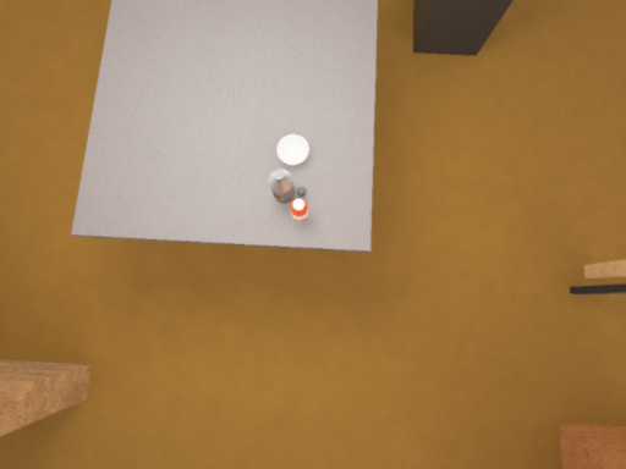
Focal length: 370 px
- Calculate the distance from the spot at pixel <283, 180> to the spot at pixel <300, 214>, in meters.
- 0.116 m
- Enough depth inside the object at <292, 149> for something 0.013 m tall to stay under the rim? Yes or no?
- yes
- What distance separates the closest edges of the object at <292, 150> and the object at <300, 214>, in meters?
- 0.126 m
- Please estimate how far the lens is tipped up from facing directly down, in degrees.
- 10 deg
